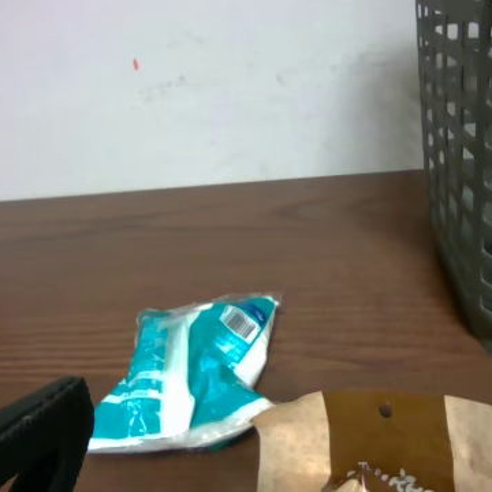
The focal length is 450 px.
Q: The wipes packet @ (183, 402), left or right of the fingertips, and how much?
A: left 6.8 centimeters
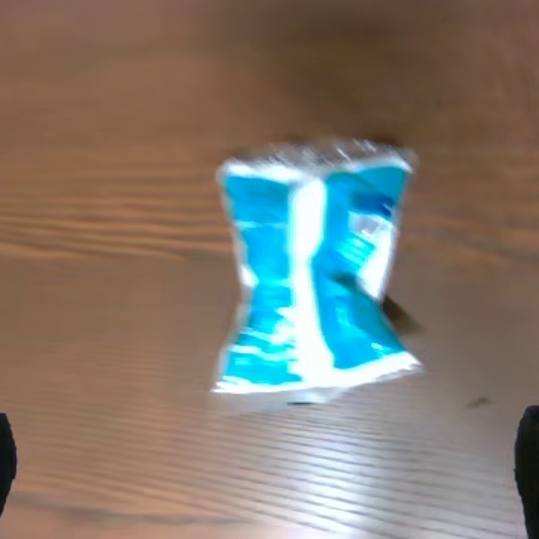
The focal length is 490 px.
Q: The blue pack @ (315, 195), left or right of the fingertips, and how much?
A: right 4.3 centimeters
